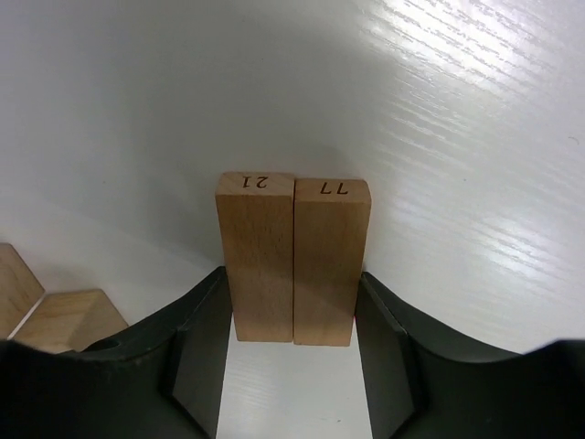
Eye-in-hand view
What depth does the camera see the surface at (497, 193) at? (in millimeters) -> 122 mm
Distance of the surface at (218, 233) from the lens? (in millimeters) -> 137 mm
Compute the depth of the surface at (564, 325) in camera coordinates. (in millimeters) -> 161 mm
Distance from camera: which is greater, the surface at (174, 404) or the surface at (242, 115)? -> the surface at (242, 115)
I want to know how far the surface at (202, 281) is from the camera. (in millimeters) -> 122 mm
